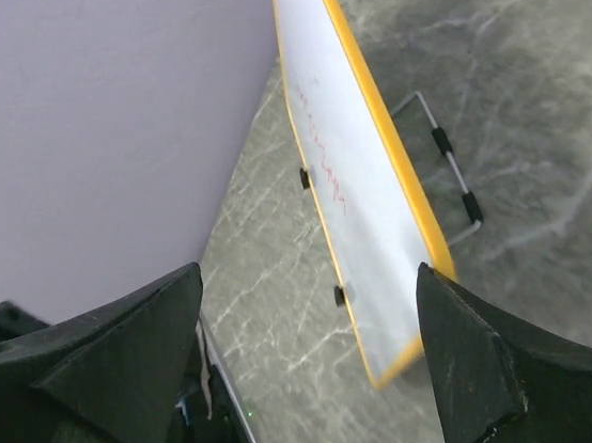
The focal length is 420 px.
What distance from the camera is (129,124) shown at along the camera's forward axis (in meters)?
0.616

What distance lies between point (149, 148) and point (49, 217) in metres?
0.176

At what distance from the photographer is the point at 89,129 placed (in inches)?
23.48

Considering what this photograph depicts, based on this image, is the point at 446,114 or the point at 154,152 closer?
the point at 446,114

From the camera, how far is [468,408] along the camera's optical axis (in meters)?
0.091

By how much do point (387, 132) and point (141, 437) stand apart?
128 millimetres

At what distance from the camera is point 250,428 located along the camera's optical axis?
0.584m

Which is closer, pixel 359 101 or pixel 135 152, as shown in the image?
pixel 359 101

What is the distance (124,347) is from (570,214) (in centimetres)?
29.8

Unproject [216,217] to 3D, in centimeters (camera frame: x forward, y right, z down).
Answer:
(74.7, -13.9, -0.8)

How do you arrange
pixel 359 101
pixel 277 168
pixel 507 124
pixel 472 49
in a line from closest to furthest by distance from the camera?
1. pixel 359 101
2. pixel 507 124
3. pixel 472 49
4. pixel 277 168

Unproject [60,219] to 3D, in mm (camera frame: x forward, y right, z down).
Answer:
(647, -352, -3)

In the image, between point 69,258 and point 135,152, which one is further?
point 69,258

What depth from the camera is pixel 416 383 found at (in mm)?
370

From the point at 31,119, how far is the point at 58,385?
0.594 meters

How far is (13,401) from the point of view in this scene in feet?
0.207

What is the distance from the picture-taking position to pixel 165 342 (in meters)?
0.117

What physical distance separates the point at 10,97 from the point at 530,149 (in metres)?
0.587

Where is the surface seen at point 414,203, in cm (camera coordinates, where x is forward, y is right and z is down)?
(14.8, 4.2, -0.7)

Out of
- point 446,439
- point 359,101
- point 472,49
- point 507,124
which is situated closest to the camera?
point 446,439

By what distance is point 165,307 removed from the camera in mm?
117

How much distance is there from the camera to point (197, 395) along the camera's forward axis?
0.644 meters

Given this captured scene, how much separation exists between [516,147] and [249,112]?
0.456 m
